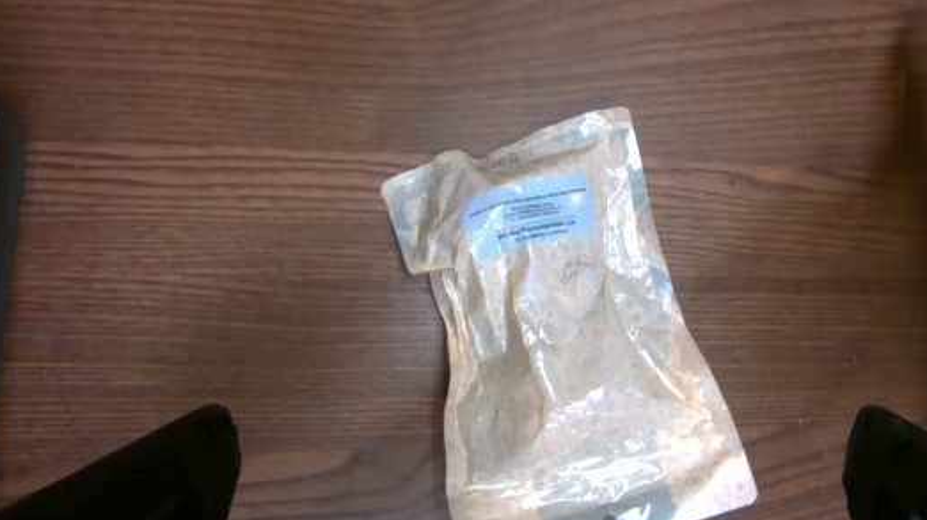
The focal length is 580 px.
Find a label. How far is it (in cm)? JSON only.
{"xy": [535, 212], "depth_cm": 30.7}
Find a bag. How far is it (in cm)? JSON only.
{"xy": [597, 460], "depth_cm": 29.8}
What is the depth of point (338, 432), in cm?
30.6
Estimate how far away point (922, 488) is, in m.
0.073
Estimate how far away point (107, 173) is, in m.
0.299
